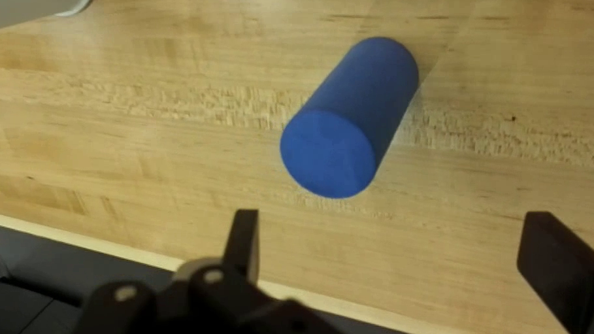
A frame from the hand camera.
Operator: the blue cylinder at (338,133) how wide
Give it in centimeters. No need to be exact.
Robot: 3 cm
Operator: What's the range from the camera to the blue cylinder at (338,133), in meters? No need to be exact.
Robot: 0.16 m
